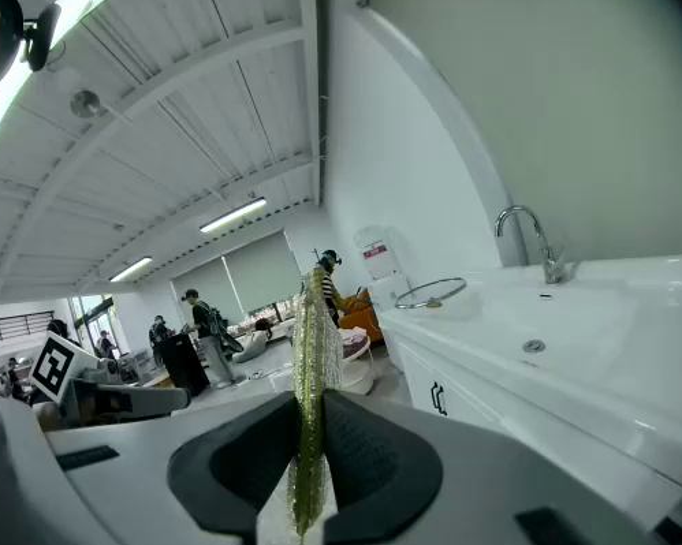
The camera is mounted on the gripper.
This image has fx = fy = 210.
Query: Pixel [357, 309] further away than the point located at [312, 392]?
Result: Yes.
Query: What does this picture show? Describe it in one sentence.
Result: A gripper with black fingers holds a sparkly yellow-green item near a white sink, with several people working in a bright white room behind it.
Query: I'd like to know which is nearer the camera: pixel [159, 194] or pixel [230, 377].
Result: pixel [159, 194]
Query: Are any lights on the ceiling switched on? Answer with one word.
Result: Yes
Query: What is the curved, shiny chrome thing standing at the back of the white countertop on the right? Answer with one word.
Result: Faucet
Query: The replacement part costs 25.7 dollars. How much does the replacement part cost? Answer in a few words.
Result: 25.7 dollars
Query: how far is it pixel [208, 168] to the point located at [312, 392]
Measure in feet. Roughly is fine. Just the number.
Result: 10
